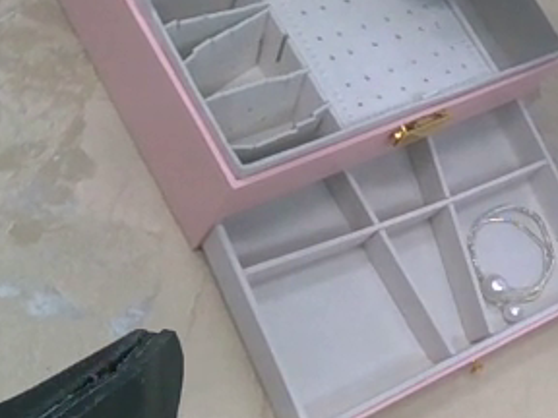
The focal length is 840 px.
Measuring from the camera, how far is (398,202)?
0.477m

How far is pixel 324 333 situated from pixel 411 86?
0.136 meters

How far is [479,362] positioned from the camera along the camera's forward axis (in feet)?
1.454

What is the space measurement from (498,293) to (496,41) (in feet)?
0.521

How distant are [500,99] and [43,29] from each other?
253 millimetres

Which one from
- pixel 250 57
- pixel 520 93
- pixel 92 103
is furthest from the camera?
pixel 520 93

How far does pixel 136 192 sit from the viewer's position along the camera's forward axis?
1.447 ft

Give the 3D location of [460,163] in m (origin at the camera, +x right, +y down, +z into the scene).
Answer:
(0.112, -0.028, 0.503)

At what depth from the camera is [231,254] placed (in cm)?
40.9

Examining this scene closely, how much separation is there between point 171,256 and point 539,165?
22.8 cm

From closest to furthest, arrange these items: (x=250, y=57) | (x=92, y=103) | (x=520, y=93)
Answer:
(x=250, y=57), (x=92, y=103), (x=520, y=93)

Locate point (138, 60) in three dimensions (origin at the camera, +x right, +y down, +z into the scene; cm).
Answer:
(-6.3, -6.9, 40.3)

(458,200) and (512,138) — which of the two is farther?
(512,138)

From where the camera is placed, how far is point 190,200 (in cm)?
41.5

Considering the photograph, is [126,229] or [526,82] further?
[526,82]

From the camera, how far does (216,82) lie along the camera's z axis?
16.46 inches

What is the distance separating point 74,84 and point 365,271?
0.181 metres

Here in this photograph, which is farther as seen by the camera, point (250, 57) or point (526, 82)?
point (526, 82)

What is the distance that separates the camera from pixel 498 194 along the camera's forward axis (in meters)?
0.505

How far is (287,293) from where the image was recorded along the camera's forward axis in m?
0.436

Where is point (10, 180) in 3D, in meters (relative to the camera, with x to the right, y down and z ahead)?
(-0.125, -0.014, 0.424)

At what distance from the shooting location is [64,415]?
0.106 meters

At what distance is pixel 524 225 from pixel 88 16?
276 millimetres
